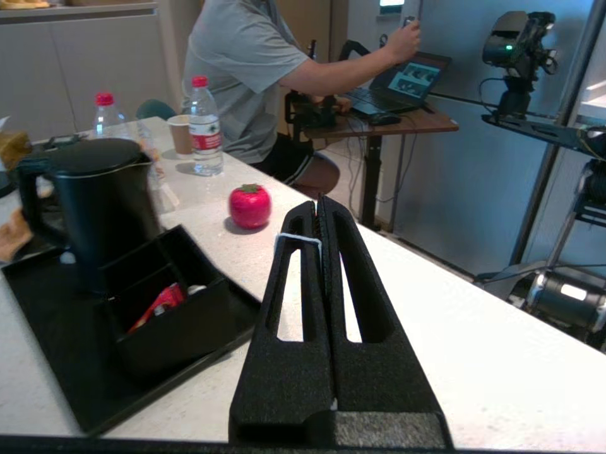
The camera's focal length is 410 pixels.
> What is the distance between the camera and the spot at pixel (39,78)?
Estimated at 179.5 centimetres.
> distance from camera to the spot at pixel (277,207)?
Its depth is about 77.8 centimetres.
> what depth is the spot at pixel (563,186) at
144.8 centimetres, roughly.
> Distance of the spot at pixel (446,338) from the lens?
Maybe 49.4 centimetres.
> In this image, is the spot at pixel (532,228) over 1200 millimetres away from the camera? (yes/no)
Yes
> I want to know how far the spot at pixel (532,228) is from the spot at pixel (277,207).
Around 121.8 centimetres.
